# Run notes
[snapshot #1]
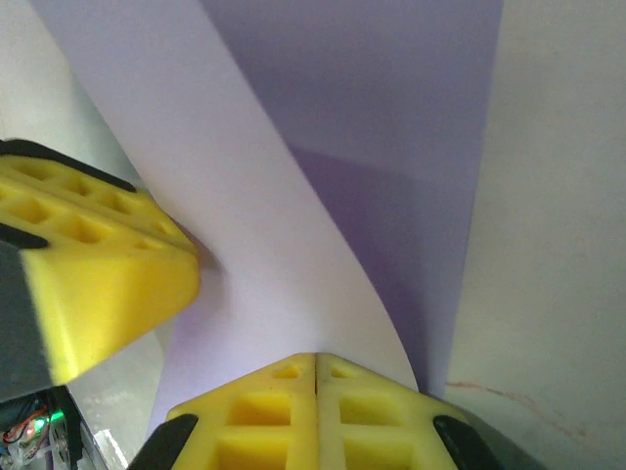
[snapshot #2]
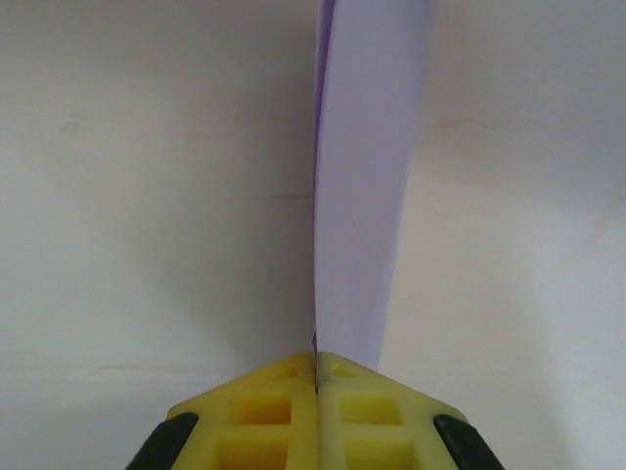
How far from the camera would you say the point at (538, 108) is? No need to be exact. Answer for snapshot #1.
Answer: The range from the camera to the point at (538, 108) is 5 cm.
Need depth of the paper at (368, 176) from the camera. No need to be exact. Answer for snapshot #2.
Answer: The paper at (368, 176) sits 16 cm from the camera.
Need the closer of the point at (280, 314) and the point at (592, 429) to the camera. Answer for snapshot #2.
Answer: Between the point at (280, 314) and the point at (592, 429), the one that comes first in depth is the point at (280, 314).
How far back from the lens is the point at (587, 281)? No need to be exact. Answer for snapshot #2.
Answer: Seen from the camera, the point at (587, 281) lies at a depth of 20 cm.
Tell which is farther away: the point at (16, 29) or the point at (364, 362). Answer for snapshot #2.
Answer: Given the point at (16, 29) and the point at (364, 362), the farther one from the lens is the point at (364, 362).
